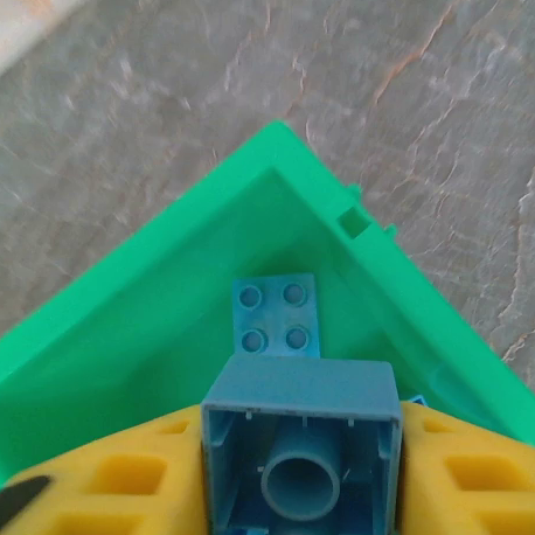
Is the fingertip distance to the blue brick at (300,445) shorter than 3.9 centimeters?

yes

